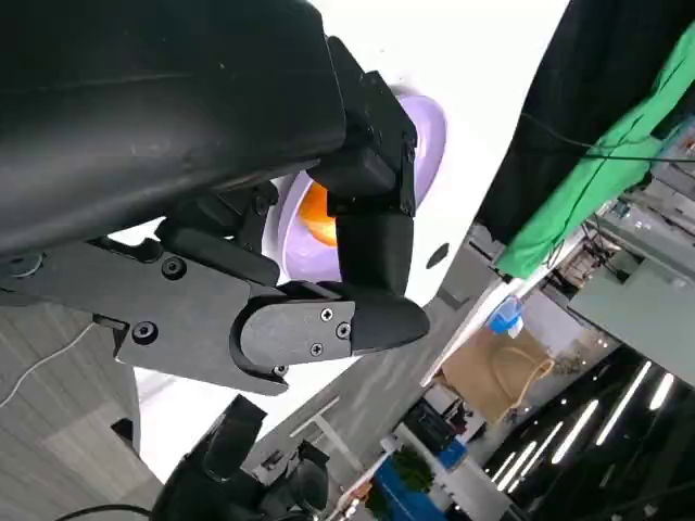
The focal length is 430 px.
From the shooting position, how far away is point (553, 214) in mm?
818

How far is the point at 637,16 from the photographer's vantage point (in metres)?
0.58

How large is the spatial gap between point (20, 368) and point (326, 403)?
2.37 metres

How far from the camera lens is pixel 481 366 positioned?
4.381 feet

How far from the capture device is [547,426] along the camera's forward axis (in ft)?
17.60

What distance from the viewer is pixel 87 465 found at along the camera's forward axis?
165.9 centimetres

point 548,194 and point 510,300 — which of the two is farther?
point 510,300

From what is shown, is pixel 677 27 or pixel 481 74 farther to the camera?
pixel 677 27

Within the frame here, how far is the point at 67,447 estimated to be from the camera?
1505 millimetres

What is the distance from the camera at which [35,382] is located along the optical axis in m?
1.20

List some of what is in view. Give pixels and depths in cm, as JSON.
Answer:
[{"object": "plate", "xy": [428, 130], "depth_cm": 38.3}]

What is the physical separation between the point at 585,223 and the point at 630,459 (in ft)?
13.00

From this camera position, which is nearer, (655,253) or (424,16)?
(424,16)

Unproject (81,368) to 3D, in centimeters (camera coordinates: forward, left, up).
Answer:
(129.3, 82.8, -32.6)

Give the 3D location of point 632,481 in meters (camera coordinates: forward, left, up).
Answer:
(3.936, -2.600, -2.053)

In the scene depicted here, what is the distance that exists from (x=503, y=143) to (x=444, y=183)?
12.9 centimetres

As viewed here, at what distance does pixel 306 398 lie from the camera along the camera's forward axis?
711 millimetres

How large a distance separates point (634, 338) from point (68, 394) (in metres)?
1.66
